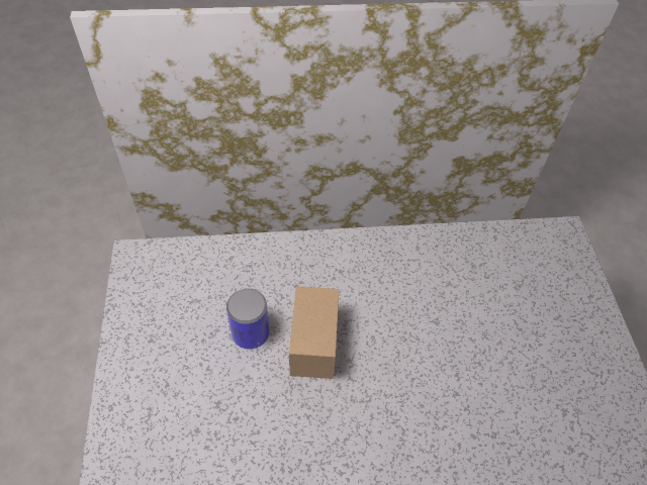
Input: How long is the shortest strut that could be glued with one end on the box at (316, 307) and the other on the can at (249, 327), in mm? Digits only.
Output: 48
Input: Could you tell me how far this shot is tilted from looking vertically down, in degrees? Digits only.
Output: 36
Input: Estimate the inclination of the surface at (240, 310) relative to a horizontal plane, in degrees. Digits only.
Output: 0
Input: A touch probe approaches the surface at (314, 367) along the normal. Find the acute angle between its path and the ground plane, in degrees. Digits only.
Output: 0
